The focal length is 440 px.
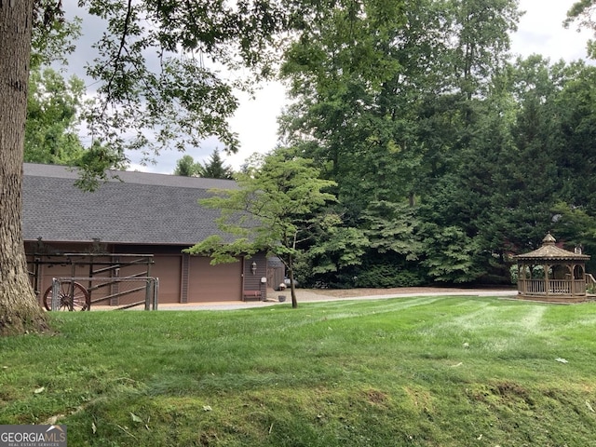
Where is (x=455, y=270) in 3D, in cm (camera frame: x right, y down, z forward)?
(959, 286, 2664)

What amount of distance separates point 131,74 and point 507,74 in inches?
1366

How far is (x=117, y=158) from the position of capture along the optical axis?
343 inches

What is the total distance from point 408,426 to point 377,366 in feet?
3.30

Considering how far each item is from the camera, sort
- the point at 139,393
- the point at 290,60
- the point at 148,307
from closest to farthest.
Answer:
the point at 139,393, the point at 290,60, the point at 148,307

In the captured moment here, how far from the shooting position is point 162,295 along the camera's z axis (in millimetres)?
19656

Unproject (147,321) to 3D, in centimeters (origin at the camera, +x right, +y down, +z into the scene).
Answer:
(-243, 158, 707)

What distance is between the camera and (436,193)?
29.7 metres

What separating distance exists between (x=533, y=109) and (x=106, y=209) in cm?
2403

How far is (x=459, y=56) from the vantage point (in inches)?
1325

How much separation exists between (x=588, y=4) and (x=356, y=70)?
21322mm

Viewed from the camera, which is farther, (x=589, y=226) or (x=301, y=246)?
(x=301, y=246)

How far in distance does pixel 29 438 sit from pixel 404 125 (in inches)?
1203

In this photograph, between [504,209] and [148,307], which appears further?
[504,209]

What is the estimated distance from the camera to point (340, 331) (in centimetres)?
651

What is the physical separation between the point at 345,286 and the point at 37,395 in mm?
25715

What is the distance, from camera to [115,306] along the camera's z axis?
1775 centimetres

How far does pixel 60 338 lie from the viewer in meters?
4.93

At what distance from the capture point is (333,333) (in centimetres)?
629

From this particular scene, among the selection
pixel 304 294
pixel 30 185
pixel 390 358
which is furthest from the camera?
pixel 304 294

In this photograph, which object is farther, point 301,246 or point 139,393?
point 301,246

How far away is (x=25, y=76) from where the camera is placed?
514 centimetres

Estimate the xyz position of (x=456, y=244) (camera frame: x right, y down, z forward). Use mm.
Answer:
(9807, 1294, 27078)
